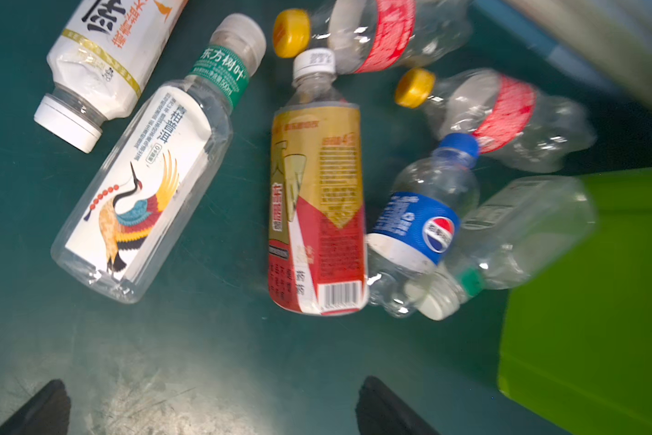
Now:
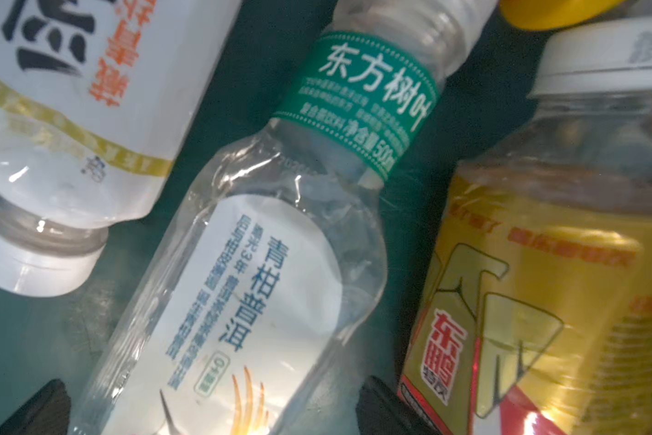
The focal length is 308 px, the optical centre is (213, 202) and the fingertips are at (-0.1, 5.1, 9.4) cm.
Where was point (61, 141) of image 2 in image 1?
[96, 60]
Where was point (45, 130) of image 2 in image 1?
[91, 55]
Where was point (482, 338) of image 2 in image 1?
[285, 180]
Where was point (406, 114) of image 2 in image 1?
[232, 71]
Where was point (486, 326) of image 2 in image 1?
[285, 173]
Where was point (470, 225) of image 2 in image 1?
[276, 134]
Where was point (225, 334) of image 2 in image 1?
[160, 136]
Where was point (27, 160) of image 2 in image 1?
[80, 68]
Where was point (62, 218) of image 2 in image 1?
[89, 97]
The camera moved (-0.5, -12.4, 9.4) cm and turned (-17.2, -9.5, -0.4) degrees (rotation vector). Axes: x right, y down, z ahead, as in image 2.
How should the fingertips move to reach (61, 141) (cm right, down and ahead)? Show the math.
Match in image 1: (96, 60)
Lens distortion: small, but non-square pixels can throw off triangulation
Depth ≈ 7.6 cm
Right of the camera = (x − centre x) × depth ÷ focal length = (61 − 213) × 7.6 ÷ 308 = -3.8 cm
Down from the camera = (y − centre y) × depth ÷ focal length = (141 − 202) × 7.6 ÷ 308 = -1.5 cm
Offset = (right, down, depth) − fingertips = (-3.8, -1.5, 7.6) − (-0.1, 5.1, 9.4) = (-3.7, -6.6, -1.8) cm
Would closing now pinch that exact spot? no
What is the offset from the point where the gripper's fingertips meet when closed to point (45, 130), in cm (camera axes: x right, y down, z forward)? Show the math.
Match in image 1: (91, 55)
Lens distortion: small, but non-square pixels can throw off triangulation
Depth ≈ 7.5 cm
Right of the camera = (x − centre x) × depth ÷ focal length = (45 − 213) × 7.5 ÷ 308 = -4.1 cm
Down from the camera = (y − centre y) × depth ÷ focal length = (130 − 202) × 7.5 ÷ 308 = -1.8 cm
Offset = (right, down, depth) − fingertips = (-4.1, -1.8, 7.5) − (-0.1, 5.1, 9.4) = (-4.0, -6.9, -1.9) cm
Would closing now pinch that exact spot? no
